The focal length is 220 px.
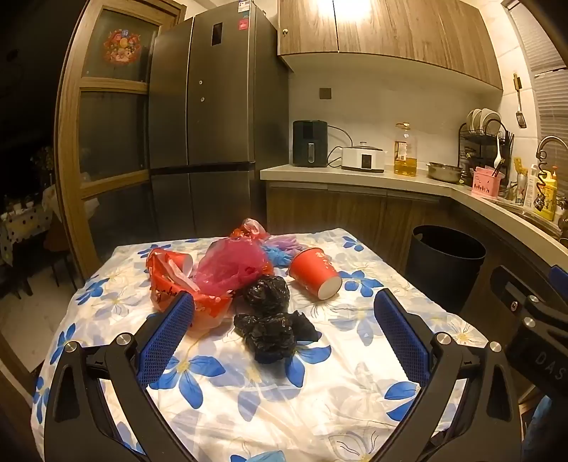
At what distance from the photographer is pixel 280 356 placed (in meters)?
0.24

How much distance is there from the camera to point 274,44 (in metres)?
0.97

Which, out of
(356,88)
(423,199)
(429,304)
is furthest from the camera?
(356,88)

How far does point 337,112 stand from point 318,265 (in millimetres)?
1381

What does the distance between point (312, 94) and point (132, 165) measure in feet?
4.40

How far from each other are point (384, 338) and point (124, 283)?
0.51 meters

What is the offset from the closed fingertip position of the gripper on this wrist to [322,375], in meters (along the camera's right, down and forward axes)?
(0.051, 0.147, 0.105)

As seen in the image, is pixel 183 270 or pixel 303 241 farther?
pixel 303 241

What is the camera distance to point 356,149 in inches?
44.80

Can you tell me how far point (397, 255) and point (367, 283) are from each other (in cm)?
75.5

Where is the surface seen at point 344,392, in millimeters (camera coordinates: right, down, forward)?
(76, 197, 210)

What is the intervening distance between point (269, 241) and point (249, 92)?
2.476 ft

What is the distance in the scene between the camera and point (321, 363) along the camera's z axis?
25.2 cm

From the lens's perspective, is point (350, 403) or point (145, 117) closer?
point (350, 403)

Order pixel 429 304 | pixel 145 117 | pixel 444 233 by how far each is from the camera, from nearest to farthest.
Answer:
pixel 429 304 < pixel 444 233 < pixel 145 117

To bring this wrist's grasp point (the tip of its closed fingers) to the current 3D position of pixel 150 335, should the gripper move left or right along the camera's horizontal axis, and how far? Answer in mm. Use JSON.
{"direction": "left", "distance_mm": 52}

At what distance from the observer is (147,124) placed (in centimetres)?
107.5

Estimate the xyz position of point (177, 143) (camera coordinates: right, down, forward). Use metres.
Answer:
(-0.571, -0.488, 1.029)

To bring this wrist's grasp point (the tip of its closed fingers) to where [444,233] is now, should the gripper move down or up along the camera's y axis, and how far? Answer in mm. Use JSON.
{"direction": "up", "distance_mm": 32}

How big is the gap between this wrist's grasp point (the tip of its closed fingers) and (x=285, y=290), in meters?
0.22

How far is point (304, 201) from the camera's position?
1.09 m

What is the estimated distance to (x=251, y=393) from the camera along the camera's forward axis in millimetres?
203

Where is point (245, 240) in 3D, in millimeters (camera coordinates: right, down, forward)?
(-55, 11, 320)

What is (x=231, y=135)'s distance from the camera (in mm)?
936

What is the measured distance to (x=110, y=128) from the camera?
885 millimetres

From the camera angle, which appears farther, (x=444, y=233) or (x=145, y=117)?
(x=145, y=117)

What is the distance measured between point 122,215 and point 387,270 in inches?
55.32
